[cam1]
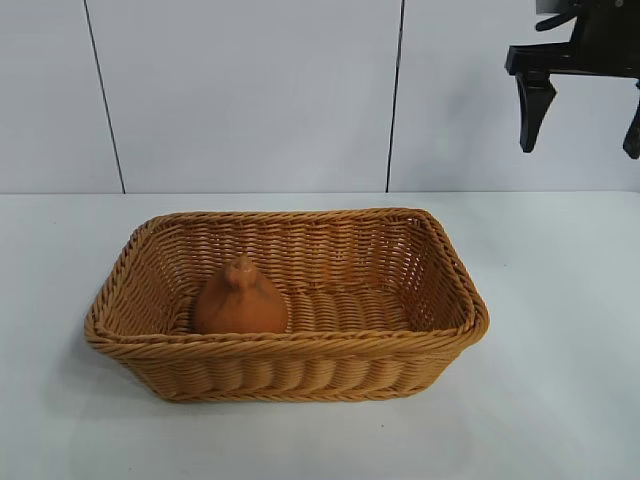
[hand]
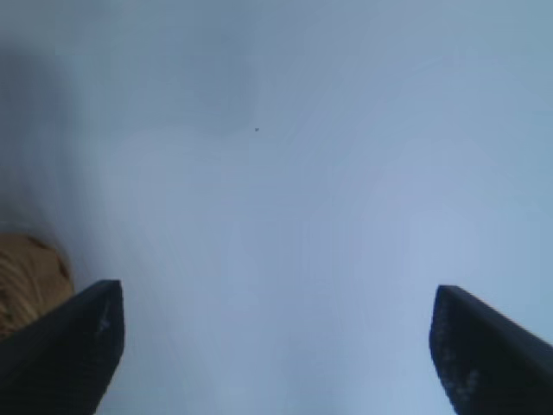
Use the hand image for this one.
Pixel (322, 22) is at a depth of 25 cm.
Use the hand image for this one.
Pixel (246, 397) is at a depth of 32 cm.
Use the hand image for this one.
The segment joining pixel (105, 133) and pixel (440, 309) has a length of 22 cm.
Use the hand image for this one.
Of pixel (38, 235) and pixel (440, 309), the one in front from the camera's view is pixel (440, 309).
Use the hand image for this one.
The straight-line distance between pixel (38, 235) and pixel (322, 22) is 22 cm.
